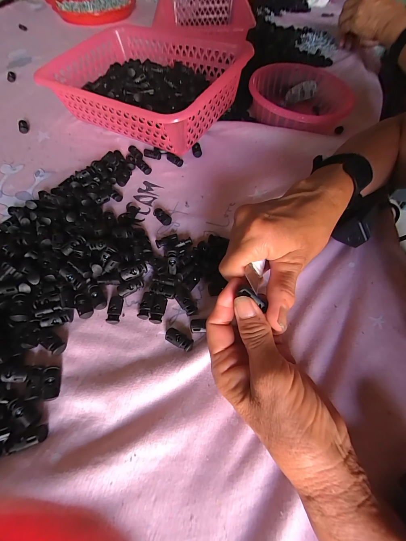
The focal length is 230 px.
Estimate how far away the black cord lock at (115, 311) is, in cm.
24.3
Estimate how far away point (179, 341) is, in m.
0.224
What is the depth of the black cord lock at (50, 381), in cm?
20.7
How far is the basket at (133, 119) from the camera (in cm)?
40.2
